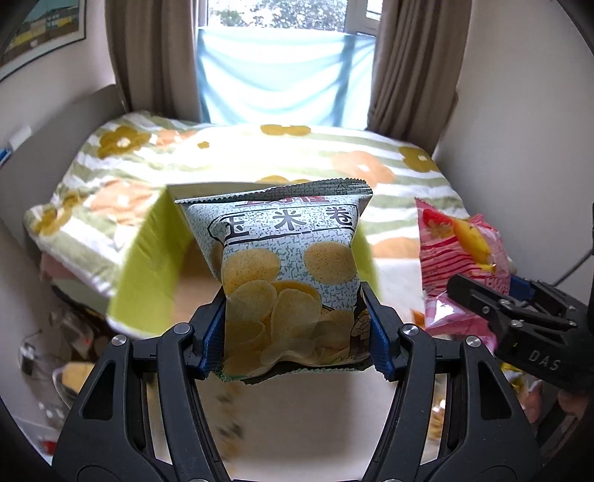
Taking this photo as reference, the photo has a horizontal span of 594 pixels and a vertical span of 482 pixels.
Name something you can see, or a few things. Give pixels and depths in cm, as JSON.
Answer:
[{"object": "open box", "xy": [148, 259], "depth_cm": 29.2}]

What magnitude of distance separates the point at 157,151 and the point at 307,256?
1195 mm

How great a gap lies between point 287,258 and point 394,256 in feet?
2.04

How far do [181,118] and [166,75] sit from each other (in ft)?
1.10

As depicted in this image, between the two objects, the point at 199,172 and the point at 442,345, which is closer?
the point at 442,345

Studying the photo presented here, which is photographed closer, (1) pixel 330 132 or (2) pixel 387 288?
(2) pixel 387 288

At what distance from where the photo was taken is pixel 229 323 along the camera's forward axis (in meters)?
0.08

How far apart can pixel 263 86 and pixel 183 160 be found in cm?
71.4

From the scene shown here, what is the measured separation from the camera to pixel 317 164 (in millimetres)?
1010

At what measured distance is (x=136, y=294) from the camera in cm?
24.5

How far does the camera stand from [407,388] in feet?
0.14

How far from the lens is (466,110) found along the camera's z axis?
0.93 meters

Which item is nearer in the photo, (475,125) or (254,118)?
(475,125)

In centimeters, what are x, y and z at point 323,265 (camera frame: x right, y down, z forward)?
(1.0, 1.4, 8.6)

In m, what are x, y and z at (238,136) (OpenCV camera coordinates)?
(-0.301, -0.469, 1.087)

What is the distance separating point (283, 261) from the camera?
0.09m

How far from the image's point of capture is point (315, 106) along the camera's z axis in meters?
1.34

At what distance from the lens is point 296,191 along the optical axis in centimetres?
11.1
